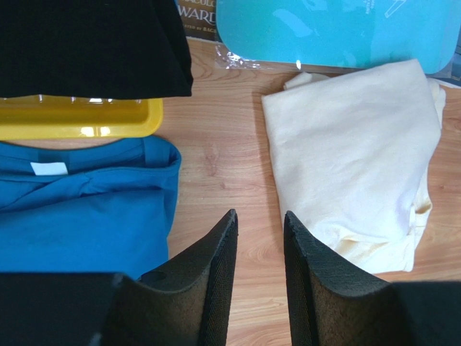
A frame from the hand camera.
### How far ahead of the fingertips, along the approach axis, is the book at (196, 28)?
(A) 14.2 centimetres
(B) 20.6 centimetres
(B) 20.6 centimetres

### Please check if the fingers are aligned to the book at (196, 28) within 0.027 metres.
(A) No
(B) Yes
(A) No

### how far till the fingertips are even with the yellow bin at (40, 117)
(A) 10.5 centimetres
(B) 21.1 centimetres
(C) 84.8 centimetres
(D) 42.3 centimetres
(A) 10.5 centimetres

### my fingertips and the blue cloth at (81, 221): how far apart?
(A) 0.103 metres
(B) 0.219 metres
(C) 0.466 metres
(B) 0.219 metres

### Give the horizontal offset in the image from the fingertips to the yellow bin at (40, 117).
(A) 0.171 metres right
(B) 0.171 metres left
(B) 0.171 metres left

